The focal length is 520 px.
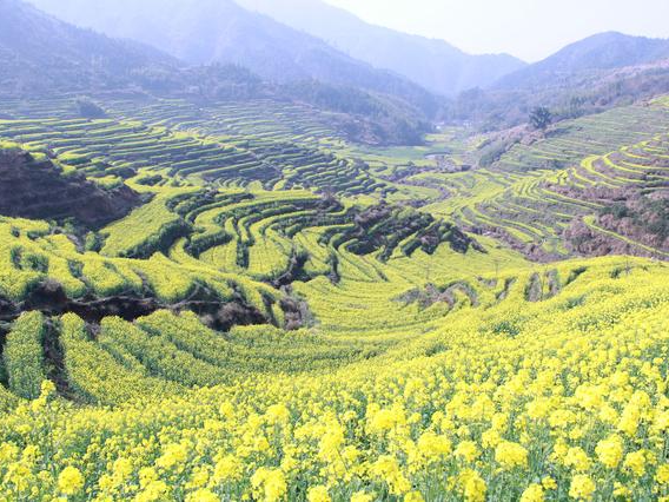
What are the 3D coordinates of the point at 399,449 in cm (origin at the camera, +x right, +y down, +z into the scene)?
(126, 384, 1001)

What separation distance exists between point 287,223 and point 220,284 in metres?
29.3

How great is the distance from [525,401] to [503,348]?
13068 millimetres

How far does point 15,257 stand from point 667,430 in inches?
1507

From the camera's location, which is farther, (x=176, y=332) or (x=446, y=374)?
(x=176, y=332)

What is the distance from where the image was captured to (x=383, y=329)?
42.3m

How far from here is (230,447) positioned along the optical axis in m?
15.5

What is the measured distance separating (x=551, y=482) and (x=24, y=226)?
5026cm

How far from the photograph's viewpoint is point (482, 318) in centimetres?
3707

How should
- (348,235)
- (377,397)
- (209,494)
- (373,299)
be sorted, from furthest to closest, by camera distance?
(348,235) → (373,299) → (377,397) → (209,494)

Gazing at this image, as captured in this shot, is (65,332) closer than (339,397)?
No

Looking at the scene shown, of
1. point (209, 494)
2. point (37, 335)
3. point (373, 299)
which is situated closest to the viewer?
point (209, 494)

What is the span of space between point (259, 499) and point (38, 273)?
2932cm

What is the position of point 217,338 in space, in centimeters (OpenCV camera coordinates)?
(-775, 580, 3410)

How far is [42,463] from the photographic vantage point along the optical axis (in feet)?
52.1

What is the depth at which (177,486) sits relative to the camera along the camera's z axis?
1165 cm

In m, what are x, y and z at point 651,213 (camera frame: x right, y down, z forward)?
(47.82, -5.59, 78.21)

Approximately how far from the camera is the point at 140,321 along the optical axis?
32759 mm

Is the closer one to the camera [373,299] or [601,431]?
[601,431]

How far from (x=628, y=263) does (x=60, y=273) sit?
4749cm

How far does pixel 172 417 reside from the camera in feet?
69.0

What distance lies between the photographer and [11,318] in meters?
29.2

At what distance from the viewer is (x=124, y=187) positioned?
6388 centimetres
